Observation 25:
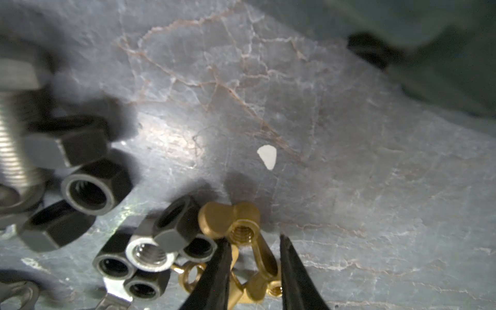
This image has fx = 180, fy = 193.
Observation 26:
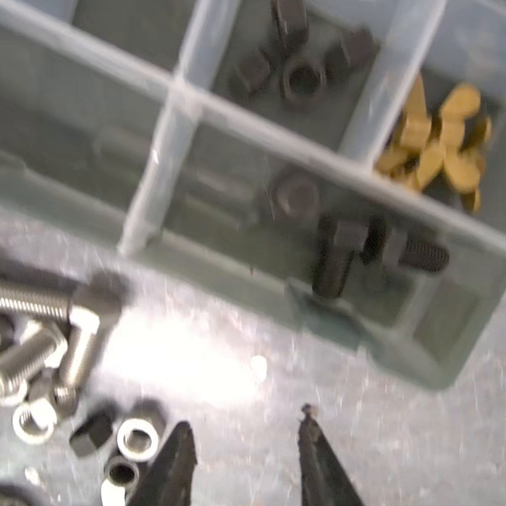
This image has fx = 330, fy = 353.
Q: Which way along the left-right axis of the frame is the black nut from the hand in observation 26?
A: right
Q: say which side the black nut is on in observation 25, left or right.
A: left
